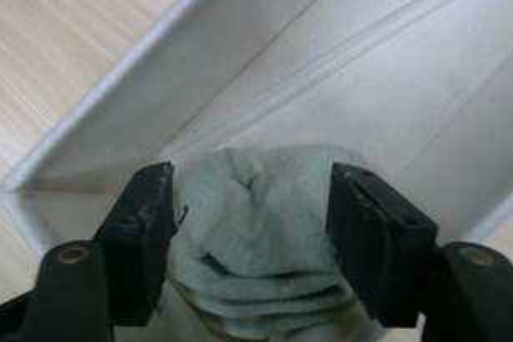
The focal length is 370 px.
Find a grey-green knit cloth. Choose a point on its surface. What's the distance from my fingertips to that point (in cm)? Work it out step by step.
Where the fingertips would meet: at (247, 190), depth ≈ 11.2 cm
Grey-green knit cloth: at (255, 274), depth ≈ 15.2 cm
Forward = object depth - fingertip depth = 15.2 - 11.2 = 4.0 cm
Right of the fingertips ≈ 0.6 cm
Down from the fingertips ≈ 3.7 cm
Distance = √(forward² + right² + down²) = √(4.0² + 0.6² + 3.7²) = 5.5 cm
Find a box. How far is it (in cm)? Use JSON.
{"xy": [403, 64], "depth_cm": 19.1}
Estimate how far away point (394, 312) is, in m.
0.074
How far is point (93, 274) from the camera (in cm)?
6.2
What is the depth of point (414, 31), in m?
0.191
